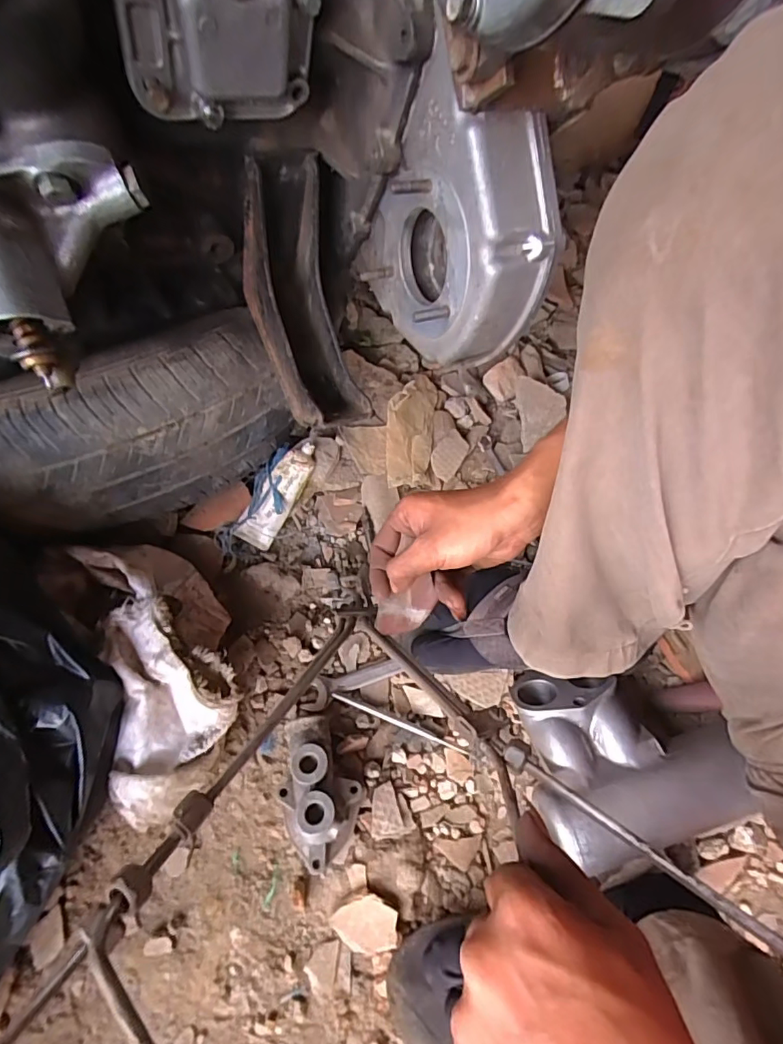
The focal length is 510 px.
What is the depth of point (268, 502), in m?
0.550
